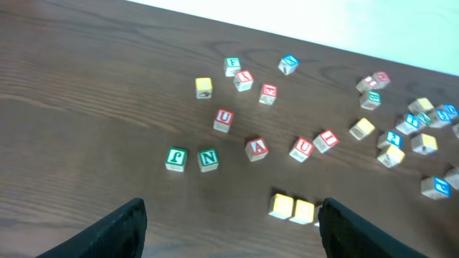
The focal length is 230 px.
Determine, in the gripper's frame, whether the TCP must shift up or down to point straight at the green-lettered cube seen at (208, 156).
In gripper coordinates, the vertical direction toward the green-lettered cube seen at (208, 156) is down.
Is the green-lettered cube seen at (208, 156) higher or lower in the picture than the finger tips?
The green-lettered cube seen at (208, 156) is higher in the picture.
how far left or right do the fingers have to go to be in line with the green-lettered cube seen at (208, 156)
Seen from the wrist camera, the green-lettered cube seen at (208, 156) is offset from the fingertips by 3.9 cm left.
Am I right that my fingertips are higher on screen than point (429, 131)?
No.
